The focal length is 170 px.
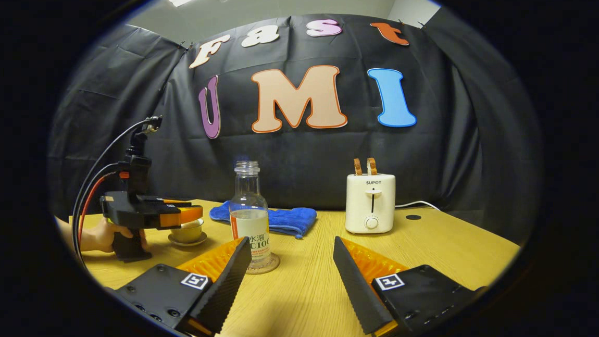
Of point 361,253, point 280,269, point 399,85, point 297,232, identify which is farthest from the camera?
point 399,85

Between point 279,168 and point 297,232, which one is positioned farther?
point 279,168

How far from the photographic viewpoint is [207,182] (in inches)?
29.38

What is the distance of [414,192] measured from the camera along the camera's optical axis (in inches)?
20.63

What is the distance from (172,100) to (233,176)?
2.219 ft

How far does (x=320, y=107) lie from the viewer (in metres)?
0.55

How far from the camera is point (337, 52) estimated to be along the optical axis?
53.1cm

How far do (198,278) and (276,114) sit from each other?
60.0 centimetres

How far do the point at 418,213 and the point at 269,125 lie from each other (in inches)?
25.85

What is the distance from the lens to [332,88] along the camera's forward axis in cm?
53.4

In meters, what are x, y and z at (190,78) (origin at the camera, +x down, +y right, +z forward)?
(-0.586, -0.622, 0.663)

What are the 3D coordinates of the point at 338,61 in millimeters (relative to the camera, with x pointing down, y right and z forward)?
(-494, 162, 530)

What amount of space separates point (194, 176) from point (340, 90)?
31.74 inches

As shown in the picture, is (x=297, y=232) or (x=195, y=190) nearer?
(x=297, y=232)

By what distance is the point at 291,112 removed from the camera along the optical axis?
1.855ft

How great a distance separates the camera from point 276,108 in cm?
57.7

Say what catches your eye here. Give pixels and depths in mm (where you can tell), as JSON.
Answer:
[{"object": "teacup", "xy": [188, 232], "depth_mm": 260}, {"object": "desk", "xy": [300, 300]}, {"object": "round coaster", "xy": [263, 265], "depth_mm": 229}, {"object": "water bottle", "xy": [250, 222]}, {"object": "white toaster", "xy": [370, 203], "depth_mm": 336}]

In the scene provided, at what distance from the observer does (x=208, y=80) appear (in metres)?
0.67
